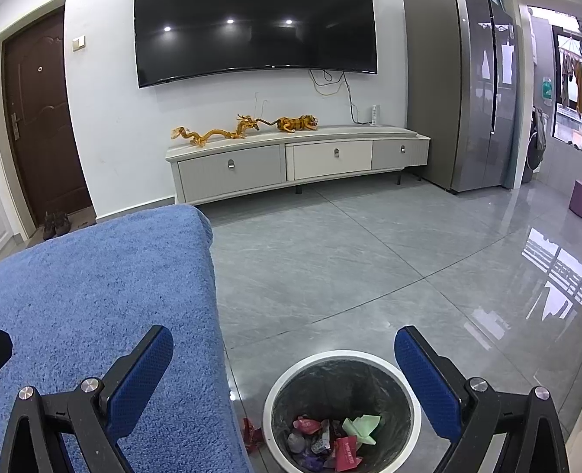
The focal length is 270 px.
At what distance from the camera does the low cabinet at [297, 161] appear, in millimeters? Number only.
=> 1499
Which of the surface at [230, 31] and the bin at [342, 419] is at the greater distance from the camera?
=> surface at [230, 31]
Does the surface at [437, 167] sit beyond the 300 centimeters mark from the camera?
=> no
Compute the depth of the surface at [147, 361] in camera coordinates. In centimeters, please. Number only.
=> 8.1
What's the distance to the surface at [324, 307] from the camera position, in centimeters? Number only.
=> 88.4
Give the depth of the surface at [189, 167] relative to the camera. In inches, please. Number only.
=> 50.0
